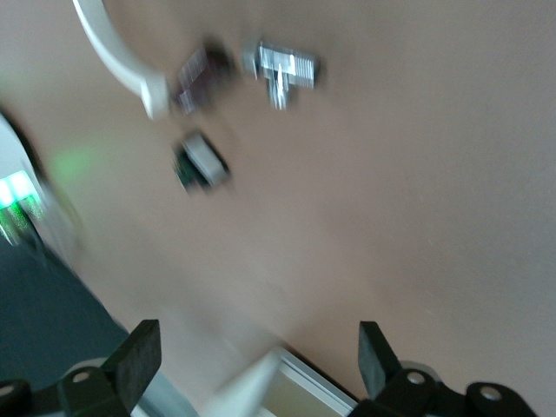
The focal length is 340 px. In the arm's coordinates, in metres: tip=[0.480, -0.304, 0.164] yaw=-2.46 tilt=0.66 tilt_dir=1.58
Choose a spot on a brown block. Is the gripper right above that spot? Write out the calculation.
Brown block: at (201, 71)
Spot straight below the gripper: (351, 185)
Gap right in the image ≈ -0.123 m
Gap up in the image ≈ 0.090 m
Image right, in the arm's axes = (cos(yaw), sin(yaw)) = (cos(-2.46), sin(-2.46)) = (-0.777, -0.630)
Image up, in the arm's axes = (-sin(yaw), cos(yaw)) = (0.630, -0.777)
Move = gap right × image right + gap up × image up = -0.123 × (-0.777, -0.630) + 0.090 × (0.630, -0.777) = (0.152, 0.008) m
New position = tip + move = (0.480, -0.304) + (0.152, 0.008) = (0.632, -0.296) m
Length of the move = √(0.152² + 0.008²) = 0.152 m
Lined up (within 0.02 m)? 0.152 ≥ 0.02, so no
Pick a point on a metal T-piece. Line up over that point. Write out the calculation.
Metal T-piece: at (280, 69)
Spot straight below the gripper: (351, 185)
Gap right in the image ≈ -0.056 m
Gap up in the image ≈ 0.094 m
Image right, in the arm's axes = (cos(yaw), sin(yaw)) = (cos(-2.46), sin(-2.46)) = (-0.777, -0.630)
Image up, in the arm's axes = (-sin(yaw), cos(yaw)) = (0.630, -0.777)
Move = gap right × image right + gap up × image up = -0.056 × (-0.777, -0.630) + 0.094 × (0.630, -0.777) = (0.103, -0.038) m
New position = tip + move = (0.480, -0.304) + (0.103, -0.038) = (0.583, -0.342) m
Length of the move = √(0.103² + (-0.038)²) = 0.110 m
Lined up before the move (within 0.02 m)? 0.110 ≥ 0.02, so no
